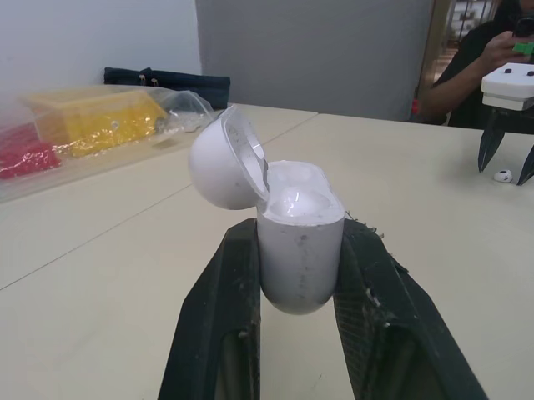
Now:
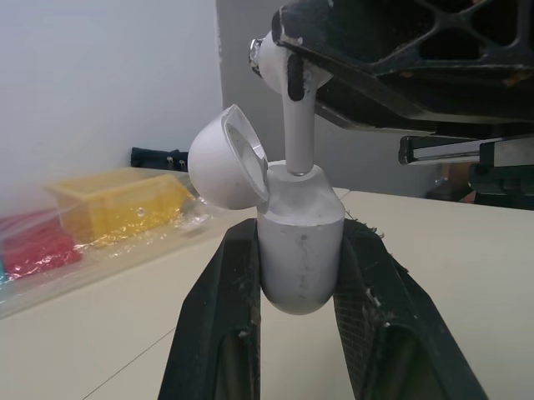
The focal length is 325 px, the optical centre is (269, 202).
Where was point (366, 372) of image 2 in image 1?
on the gripper
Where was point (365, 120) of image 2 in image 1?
moved
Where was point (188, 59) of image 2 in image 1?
out of view
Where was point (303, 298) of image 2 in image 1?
on the gripper
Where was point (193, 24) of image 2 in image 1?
out of view
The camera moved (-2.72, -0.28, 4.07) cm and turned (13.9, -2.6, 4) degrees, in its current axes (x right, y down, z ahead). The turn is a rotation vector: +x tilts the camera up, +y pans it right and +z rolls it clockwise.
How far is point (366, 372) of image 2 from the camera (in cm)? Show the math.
Match in image 1: it moves with the camera, so can't triangulate
Estimated depth: about 6.2 cm
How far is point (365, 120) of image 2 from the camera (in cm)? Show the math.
Match in image 1: it moved, so can't triangulate
Estimated depth: about 8.3 cm
